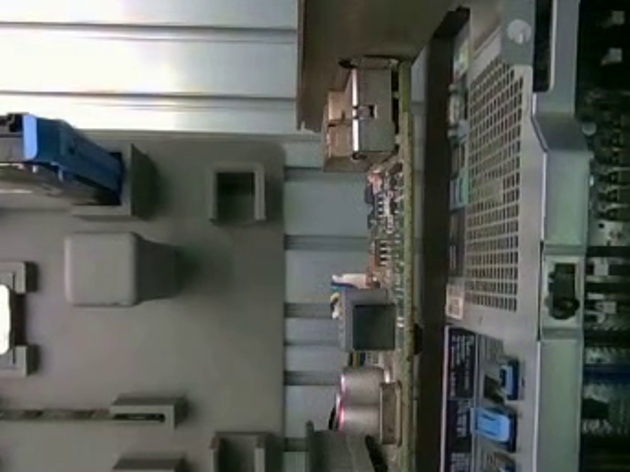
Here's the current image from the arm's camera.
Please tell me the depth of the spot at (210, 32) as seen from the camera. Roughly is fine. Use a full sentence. The range from the camera to the spot at (210, 32) is 43cm.
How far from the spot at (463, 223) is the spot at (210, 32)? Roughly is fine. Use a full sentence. The distance of the spot at (210, 32) from the spot at (463, 223) is about 18cm.
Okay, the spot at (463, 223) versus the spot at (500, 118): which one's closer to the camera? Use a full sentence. In the comparison between the spot at (463, 223) and the spot at (500, 118), the closer to the camera is the spot at (500, 118).
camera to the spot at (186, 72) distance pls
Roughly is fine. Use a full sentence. The camera's distance to the spot at (186, 72) comes out to 43cm.
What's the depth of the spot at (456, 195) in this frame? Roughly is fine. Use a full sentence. Looking through the camera, the spot at (456, 195) is about 40cm away.
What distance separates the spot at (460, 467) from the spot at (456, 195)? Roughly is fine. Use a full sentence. Measured in 3D, the distance from the spot at (460, 467) to the spot at (456, 195) is 15cm.
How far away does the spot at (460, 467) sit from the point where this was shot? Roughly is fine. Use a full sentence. In this image, the depth of the spot at (460, 467) is roughly 40cm.
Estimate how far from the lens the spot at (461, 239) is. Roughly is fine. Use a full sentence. The camera is separated from the spot at (461, 239) by 38cm.
